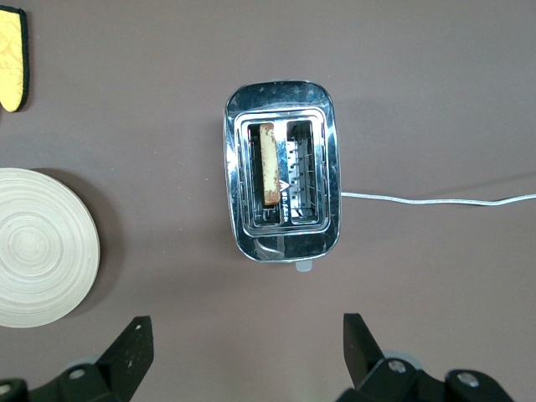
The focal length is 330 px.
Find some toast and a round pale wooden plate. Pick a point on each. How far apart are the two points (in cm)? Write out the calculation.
Toast: at (268, 163), depth ≈ 41.2 cm
Round pale wooden plate: at (38, 246), depth ≈ 62.1 cm
Difference in the image plane ≈ 46.7 cm
Depth difference = 62.1 − 41.2 = 20.9 cm
Total distance = √(difference in the image plane² + depth difference²) = √(46.7² + 20.9²) = 51.2 cm
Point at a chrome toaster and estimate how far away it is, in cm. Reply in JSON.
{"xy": [280, 243], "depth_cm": 45.0}
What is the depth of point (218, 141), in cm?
61.2
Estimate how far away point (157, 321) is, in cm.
64.6
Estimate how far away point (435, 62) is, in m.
0.597
